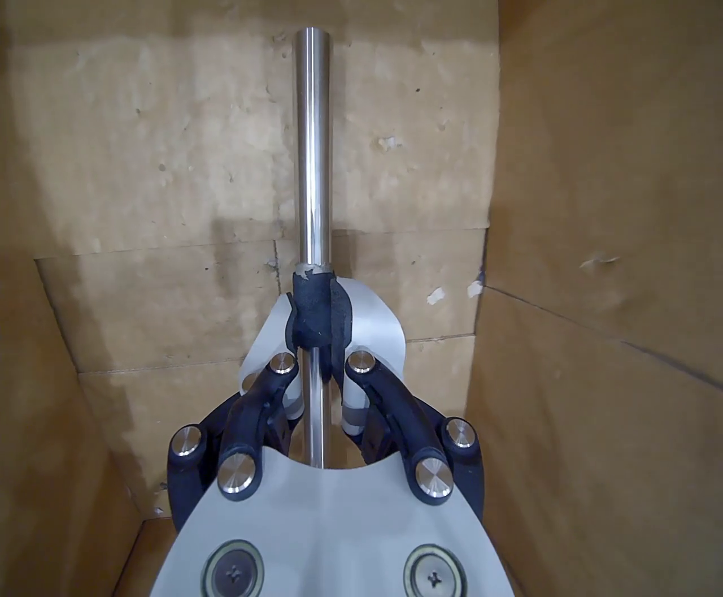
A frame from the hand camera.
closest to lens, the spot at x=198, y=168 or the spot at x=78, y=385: The spot at x=198, y=168.
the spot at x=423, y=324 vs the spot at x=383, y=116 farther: The spot at x=423, y=324.
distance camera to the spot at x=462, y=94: 0.121 m.
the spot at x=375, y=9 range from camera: 0.104 m.
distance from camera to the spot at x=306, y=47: 0.097 m.
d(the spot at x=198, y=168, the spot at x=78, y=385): 0.128 m.
